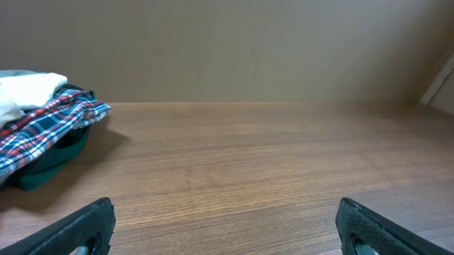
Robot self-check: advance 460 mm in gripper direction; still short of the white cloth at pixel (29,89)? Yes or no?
no
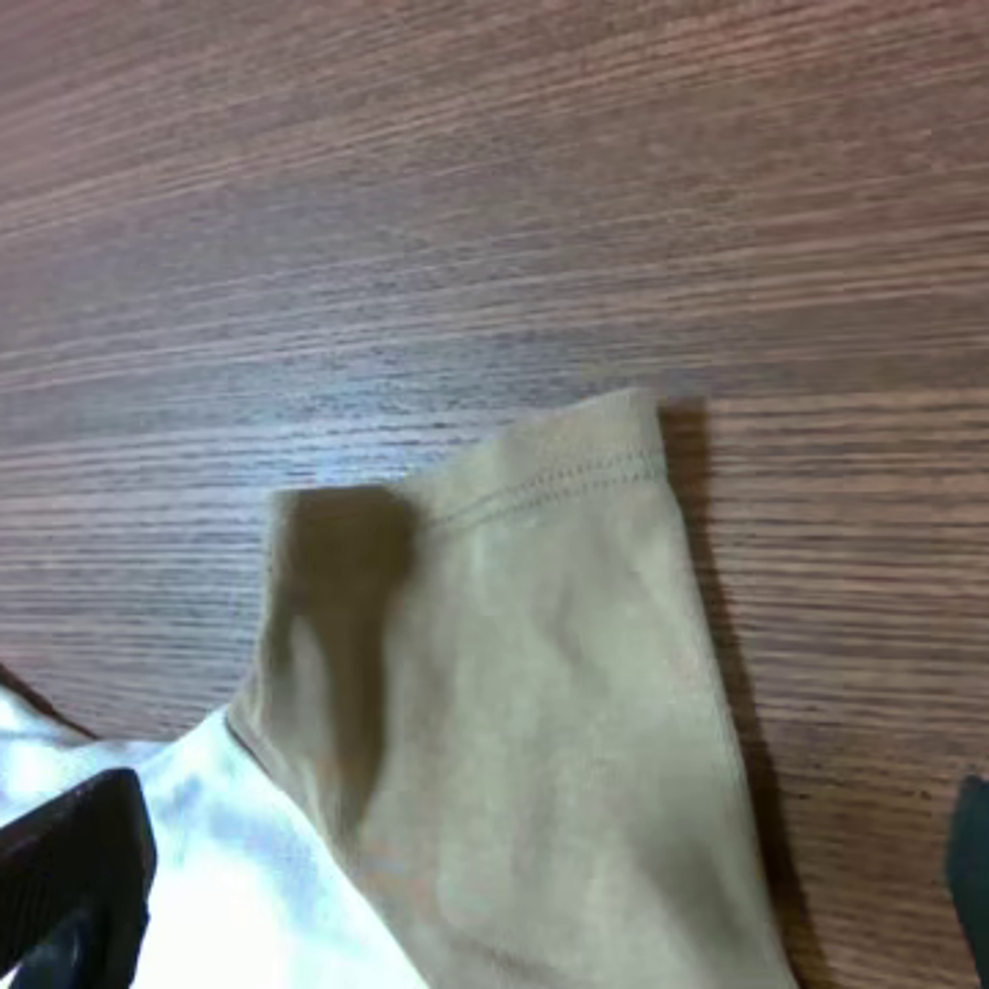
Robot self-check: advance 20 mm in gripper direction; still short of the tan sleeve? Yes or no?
yes
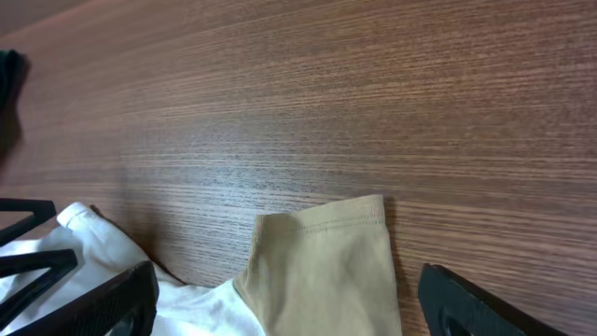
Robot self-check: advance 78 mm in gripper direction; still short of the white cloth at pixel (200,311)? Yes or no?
no
